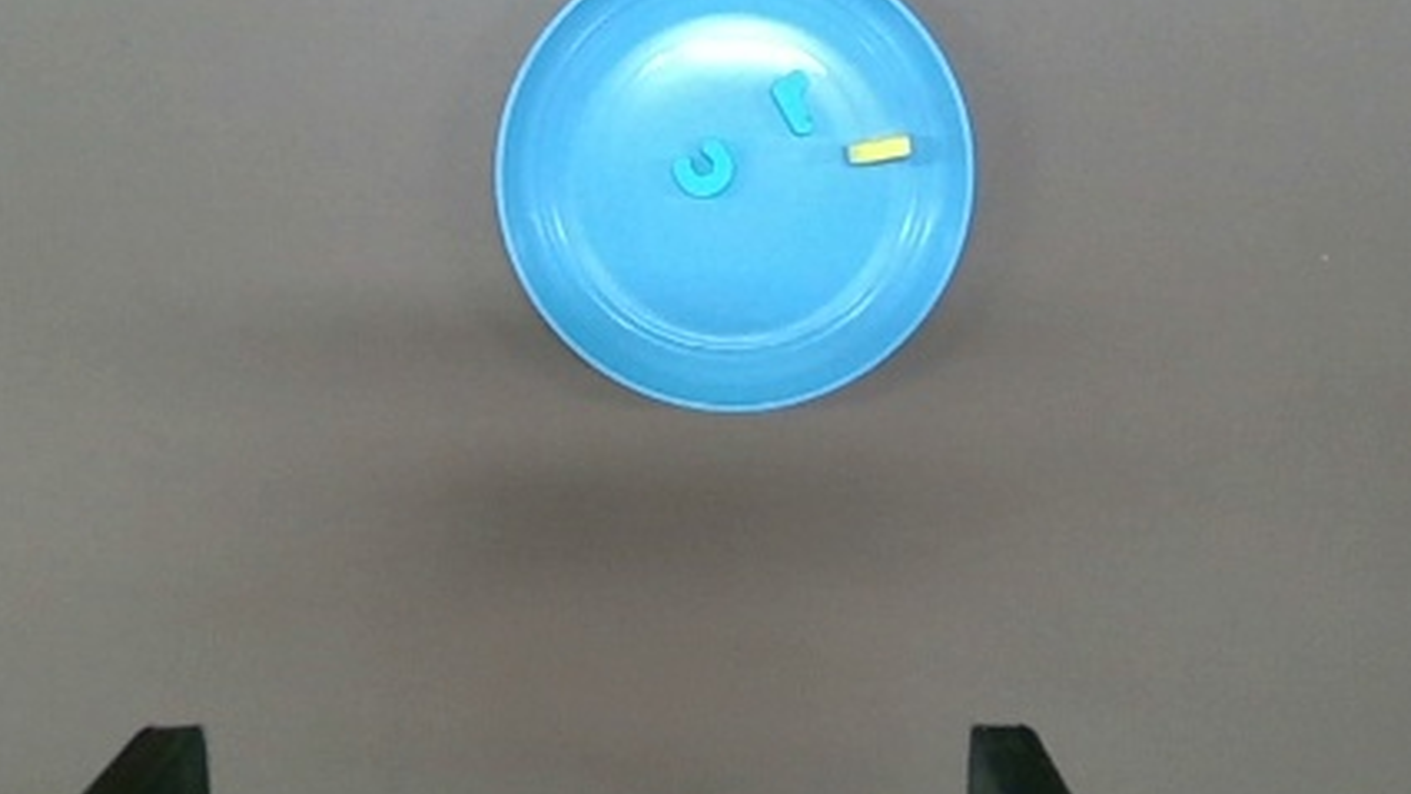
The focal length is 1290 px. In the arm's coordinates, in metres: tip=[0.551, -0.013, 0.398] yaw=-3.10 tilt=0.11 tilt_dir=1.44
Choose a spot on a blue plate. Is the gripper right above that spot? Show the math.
Blue plate: pixel (718, 234)
Where the gripper would land: (667, 227)
Offset right in the picture ≈ 0.022 m
Offset up in the picture ≈ -0.003 m
Picture right, in the arm's axes = (cos(yaw), sin(yaw)) = (cos(-3.10), sin(-3.10)) = (-0.999, -0.042)
Picture up, in the arm's axes = (-sin(yaw), cos(yaw)) = (0.042, -0.999)
Move = offset right × picture right + offset up × picture up = 0.022 × (-0.999, -0.042) + (-0.003) × (0.042, -0.999) = (-0.022, 0.002) m
New position = tip + move = (0.551, -0.013) + (-0.022, 0.002) = (0.529, -0.011) m
Length of the move = √((-0.022)² + 0.002²) = 0.022 m
Lined up (within 0.02 m)? 0.022 ≥ 0.02, so no
